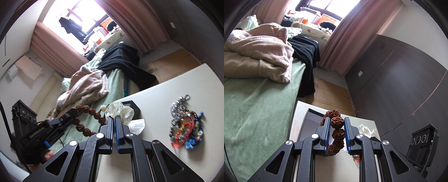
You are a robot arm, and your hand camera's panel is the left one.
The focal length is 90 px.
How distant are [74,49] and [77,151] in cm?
202.6

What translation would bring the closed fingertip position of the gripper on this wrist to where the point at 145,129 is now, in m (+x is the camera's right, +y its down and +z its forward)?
(0.091, 0.058, 0.091)

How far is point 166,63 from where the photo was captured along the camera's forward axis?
89.8 cm

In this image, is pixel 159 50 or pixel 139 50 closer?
pixel 159 50

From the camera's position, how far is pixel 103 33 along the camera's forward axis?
1.85 metres

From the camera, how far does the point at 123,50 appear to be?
941 millimetres

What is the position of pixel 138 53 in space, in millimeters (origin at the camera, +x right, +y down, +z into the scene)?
(456, -777, 1361)

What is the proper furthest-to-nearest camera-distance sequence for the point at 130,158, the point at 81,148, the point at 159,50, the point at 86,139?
the point at 159,50, the point at 86,139, the point at 130,158, the point at 81,148

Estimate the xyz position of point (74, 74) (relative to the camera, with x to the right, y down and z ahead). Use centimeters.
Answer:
(-37.2, -20.3, 74.8)

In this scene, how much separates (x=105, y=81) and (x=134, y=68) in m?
0.33

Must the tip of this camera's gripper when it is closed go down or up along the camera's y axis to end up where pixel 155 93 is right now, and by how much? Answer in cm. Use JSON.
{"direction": "up", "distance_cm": 4.6}

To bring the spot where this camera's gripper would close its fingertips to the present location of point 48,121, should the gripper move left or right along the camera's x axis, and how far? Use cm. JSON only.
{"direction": "left", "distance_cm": 10.7}

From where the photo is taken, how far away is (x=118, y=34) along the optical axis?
1.27 meters

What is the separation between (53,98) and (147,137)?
2.29 m

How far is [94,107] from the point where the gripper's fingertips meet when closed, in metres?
0.38

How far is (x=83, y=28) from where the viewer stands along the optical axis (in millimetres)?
1843

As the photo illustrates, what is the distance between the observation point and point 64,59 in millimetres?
1677

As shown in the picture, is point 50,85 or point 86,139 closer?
point 86,139

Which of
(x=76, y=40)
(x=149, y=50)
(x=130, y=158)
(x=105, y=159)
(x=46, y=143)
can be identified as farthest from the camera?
(x=76, y=40)

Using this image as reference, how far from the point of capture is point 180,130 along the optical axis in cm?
14.4

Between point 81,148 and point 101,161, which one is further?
point 101,161

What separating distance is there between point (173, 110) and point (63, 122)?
0.27m

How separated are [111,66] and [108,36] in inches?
54.60

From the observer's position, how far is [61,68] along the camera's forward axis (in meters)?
1.89

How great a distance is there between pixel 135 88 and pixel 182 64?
669mm

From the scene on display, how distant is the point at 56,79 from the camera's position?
2.04 metres

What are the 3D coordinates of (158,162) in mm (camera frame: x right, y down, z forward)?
(32, 47, 41)
